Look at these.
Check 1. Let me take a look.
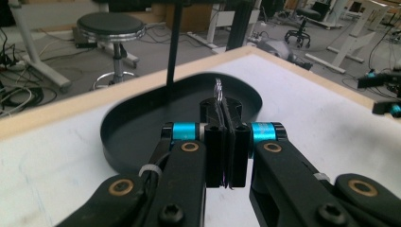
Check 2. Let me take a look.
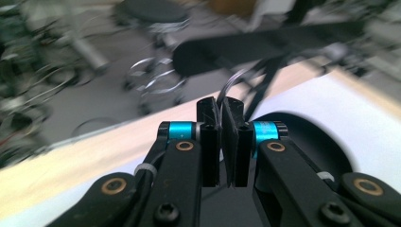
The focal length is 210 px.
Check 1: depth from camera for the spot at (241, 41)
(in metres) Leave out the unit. 1.409
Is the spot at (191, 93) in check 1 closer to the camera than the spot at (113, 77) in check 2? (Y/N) Y
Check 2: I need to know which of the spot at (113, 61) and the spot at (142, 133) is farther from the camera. spot at (113, 61)
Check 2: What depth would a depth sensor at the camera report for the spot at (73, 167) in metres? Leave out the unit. 0.254
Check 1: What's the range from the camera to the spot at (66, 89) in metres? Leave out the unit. 1.332
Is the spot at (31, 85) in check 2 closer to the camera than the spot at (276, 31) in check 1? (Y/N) Y
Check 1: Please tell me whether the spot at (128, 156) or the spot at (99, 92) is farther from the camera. spot at (99, 92)
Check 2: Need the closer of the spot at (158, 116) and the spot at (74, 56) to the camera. spot at (158, 116)
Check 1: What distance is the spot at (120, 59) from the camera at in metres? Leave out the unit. 1.141
